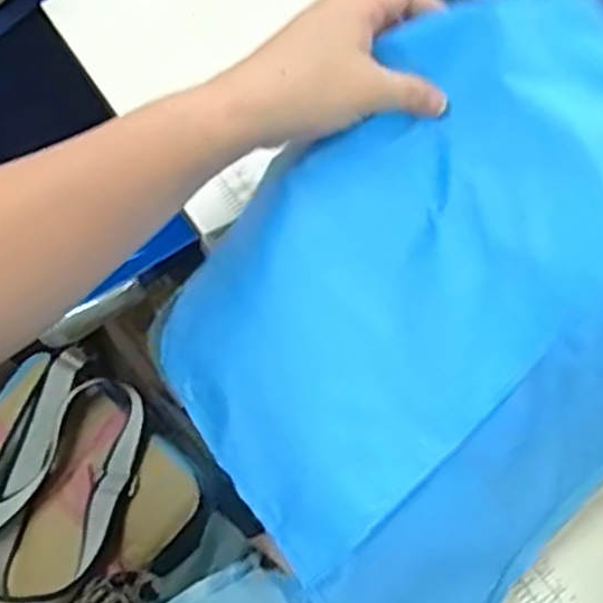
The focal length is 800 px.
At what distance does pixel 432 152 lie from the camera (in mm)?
413

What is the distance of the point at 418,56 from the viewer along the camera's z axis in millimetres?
414

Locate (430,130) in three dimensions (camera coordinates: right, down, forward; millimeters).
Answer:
(69, -91, 416)

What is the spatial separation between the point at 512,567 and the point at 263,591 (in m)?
0.225

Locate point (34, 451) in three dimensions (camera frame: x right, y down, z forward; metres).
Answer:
(-0.286, 0.161, 0.907)

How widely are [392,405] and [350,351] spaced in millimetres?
34

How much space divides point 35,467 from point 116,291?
1.046 feet

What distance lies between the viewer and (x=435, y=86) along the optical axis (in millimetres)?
414

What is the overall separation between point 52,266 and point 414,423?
185 millimetres

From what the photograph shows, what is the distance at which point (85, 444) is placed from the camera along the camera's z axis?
0.920 metres

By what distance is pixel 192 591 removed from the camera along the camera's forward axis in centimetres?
53.0

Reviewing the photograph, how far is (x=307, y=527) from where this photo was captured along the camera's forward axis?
0.365 meters

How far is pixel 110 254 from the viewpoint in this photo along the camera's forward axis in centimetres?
40.3

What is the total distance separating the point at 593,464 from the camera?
37.5 cm

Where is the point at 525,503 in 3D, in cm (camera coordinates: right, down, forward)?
(10.6, 9.5, 37.1)

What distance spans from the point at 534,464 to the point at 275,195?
18.9cm

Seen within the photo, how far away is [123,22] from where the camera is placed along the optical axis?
565mm
